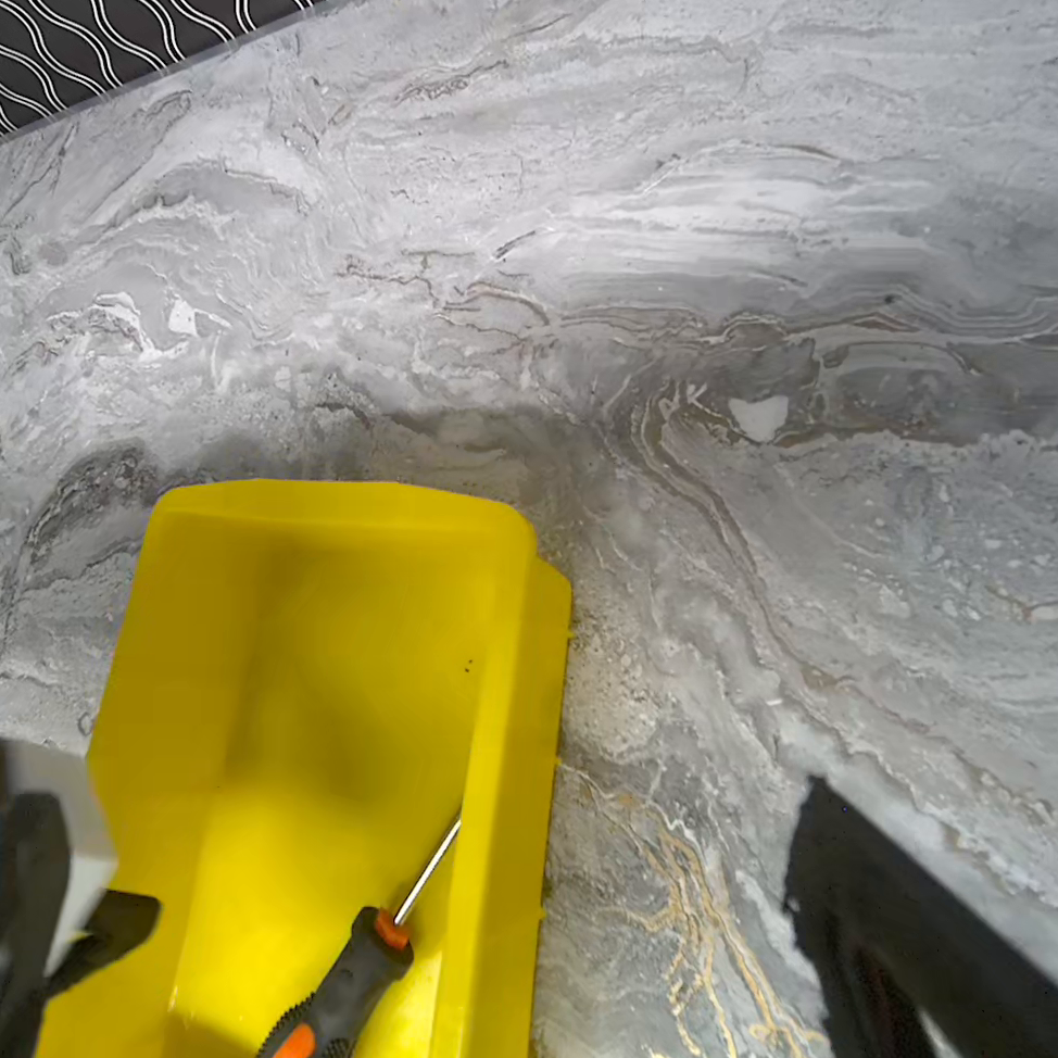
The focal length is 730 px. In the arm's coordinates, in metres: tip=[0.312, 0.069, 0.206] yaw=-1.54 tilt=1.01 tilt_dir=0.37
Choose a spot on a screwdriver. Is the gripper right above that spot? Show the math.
Screwdriver: at (348, 1000)
Spot straight below the gripper: (694, 813)
Error right in the image ≈ -0.124 m
Error up in the image ≈ -0.054 m
Image right, in the arm's axes = (cos(yaw), sin(yaw)) = (cos(-1.54), sin(-1.54)) = (0.031, -1.000)
Image up, in the arm's axes = (-sin(yaw), cos(yaw)) = (1.000, 0.031)
Move = error right × image right + error up × image up = -0.124 × (0.031, -1.000) + (-0.054) × (1.000, 0.031) = (-0.058, 0.122) m
Goal = tip + move = (0.312, 0.069) + (-0.058, 0.122) = (0.254, 0.191) m
Distance to move = √((-0.058)² + 0.122²) = 0.135 m
Lined up (within 0.02 m)? 0.135 ≥ 0.02, so no
